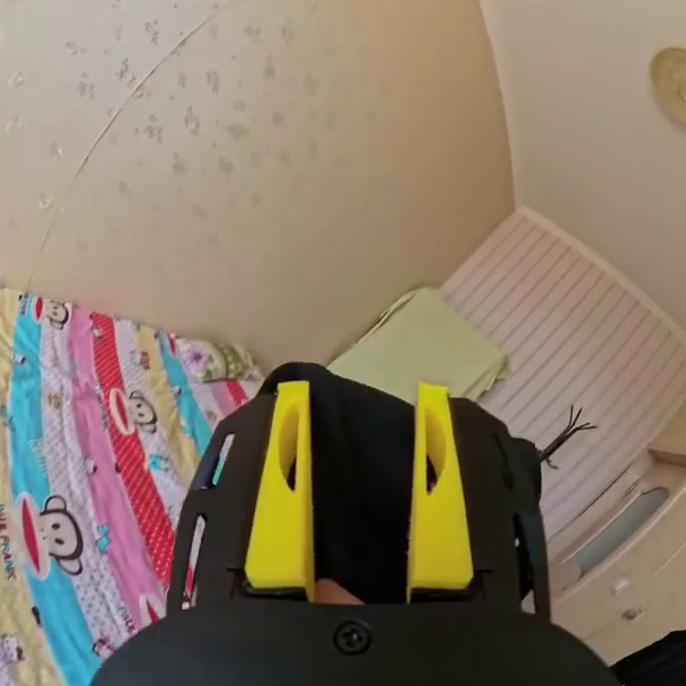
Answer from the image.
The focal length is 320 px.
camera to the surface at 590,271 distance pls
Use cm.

About 196.5cm from the camera.

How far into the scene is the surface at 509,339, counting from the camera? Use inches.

The surface at 509,339 sits about 82.3in away.

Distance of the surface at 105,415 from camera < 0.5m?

no

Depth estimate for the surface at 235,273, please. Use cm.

Maybe 137.1cm.

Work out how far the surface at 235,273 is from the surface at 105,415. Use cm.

Somewhere around 81.5cm.

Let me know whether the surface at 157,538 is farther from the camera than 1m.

no

